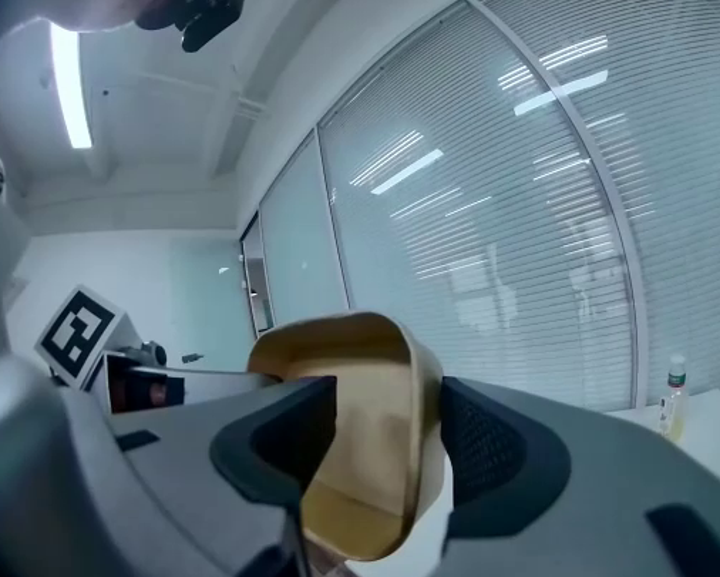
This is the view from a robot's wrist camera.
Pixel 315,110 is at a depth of 114.3 cm.
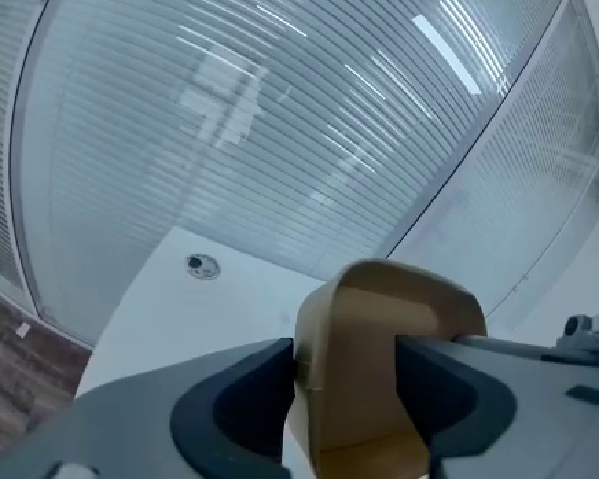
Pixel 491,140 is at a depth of 40.3 cm.
